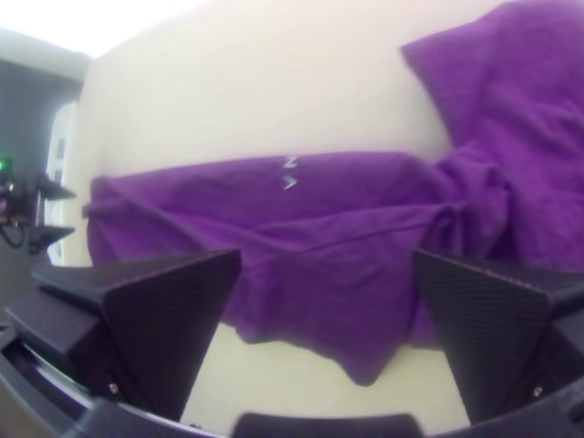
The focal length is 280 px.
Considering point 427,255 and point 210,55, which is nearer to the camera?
point 427,255

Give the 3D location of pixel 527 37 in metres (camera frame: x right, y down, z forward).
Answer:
(0.181, -0.138, 0.122)

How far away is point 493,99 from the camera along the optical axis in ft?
0.466

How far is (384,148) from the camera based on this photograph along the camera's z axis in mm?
221

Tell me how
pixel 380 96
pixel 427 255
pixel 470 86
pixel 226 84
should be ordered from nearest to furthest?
pixel 427 255
pixel 470 86
pixel 380 96
pixel 226 84

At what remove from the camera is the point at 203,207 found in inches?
10.62

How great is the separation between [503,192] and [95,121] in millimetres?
718

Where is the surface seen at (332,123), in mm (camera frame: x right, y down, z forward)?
(36, -86, 241)

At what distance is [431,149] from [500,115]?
0.222 feet

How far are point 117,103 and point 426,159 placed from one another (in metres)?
0.546

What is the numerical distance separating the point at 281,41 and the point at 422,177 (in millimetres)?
225

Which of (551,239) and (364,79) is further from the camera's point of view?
(364,79)

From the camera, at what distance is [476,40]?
140mm

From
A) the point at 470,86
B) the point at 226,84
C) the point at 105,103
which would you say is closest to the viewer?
the point at 470,86

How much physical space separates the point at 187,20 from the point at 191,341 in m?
0.458

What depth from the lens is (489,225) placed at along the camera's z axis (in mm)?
134

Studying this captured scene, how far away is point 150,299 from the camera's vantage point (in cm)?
6.1

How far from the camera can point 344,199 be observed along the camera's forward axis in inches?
7.46

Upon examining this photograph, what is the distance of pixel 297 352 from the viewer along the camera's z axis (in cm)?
27.3

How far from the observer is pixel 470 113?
0.149 m

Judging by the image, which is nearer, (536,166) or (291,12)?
(536,166)

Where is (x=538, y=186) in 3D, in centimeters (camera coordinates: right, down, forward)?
(15.7, -1.6, 12.7)

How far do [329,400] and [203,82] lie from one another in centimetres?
40.8
